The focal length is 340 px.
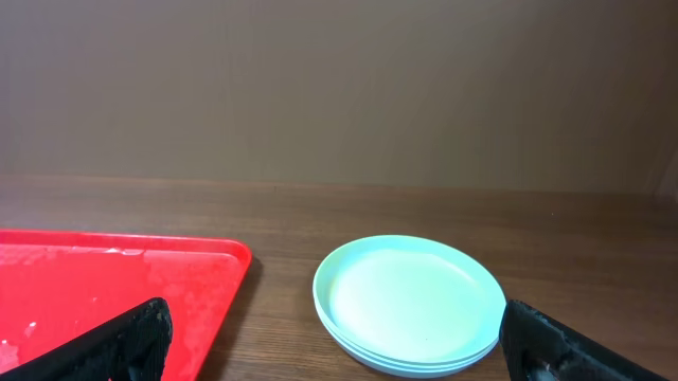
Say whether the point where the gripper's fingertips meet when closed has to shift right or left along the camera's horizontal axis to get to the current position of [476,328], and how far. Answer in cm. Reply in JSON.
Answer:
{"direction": "right", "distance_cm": 12.7}

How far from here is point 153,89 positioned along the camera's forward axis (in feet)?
1.925

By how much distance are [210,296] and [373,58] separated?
41.3 centimetres

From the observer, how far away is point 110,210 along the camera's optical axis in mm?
540

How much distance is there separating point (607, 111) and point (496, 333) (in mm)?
471

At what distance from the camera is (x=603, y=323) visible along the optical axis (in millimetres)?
332

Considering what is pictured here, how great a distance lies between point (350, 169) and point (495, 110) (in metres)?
0.262

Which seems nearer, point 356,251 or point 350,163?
point 356,251

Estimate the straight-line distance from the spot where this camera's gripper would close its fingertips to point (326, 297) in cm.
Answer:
25.7

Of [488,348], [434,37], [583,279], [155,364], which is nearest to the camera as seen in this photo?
[155,364]

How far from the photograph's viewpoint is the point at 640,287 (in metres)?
0.380

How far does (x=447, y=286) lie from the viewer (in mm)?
364

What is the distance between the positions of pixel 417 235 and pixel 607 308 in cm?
21.7

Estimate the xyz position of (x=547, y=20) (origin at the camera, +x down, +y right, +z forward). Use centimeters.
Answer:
(-24.8, 31.1, 50.0)

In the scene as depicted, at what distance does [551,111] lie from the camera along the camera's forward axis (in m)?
0.556

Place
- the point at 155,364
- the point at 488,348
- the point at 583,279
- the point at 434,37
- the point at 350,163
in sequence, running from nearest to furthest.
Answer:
the point at 155,364
the point at 488,348
the point at 583,279
the point at 434,37
the point at 350,163

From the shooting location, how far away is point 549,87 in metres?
0.540

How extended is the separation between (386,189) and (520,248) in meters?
0.237

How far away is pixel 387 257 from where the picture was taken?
0.399m

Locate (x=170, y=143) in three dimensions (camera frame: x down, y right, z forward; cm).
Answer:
(-8.4, -30.4, 62.8)

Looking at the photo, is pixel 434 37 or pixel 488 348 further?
pixel 434 37

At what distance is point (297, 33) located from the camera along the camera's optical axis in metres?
0.532

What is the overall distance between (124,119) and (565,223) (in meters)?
0.750

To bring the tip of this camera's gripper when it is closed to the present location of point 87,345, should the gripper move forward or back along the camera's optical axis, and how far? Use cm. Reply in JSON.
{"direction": "back", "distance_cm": 2.9}

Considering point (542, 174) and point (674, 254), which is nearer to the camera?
point (674, 254)

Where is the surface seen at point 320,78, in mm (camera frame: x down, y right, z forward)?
(-180, -25, 560)

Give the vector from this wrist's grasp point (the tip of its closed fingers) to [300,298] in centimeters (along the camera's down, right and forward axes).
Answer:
(8.1, -3.7, 26.8)
